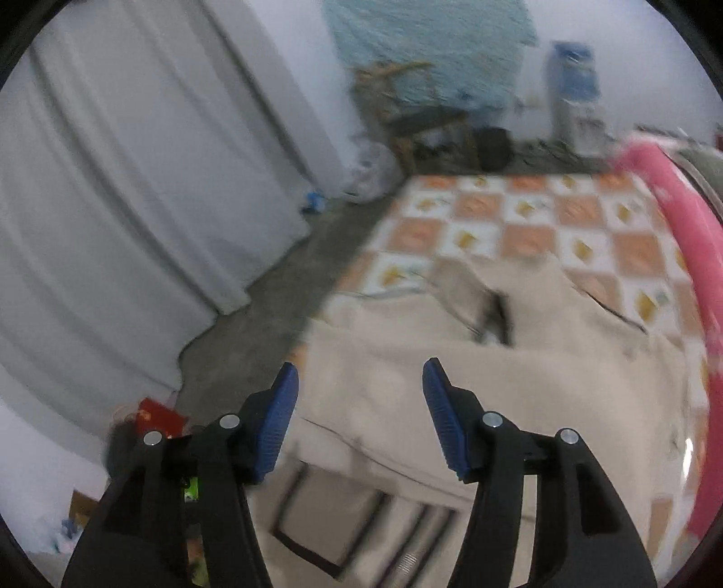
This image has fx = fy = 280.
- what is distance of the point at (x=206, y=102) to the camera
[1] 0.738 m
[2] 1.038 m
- [2]
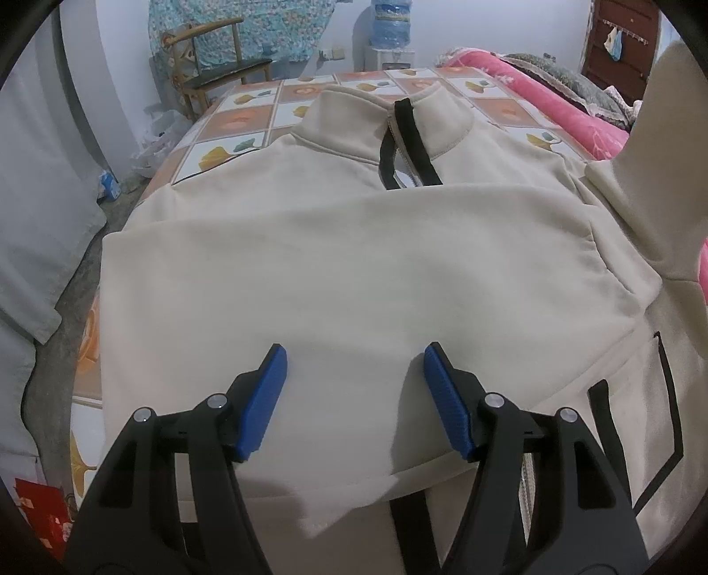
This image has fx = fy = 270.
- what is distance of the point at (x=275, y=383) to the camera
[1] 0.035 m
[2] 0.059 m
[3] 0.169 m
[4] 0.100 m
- [4]
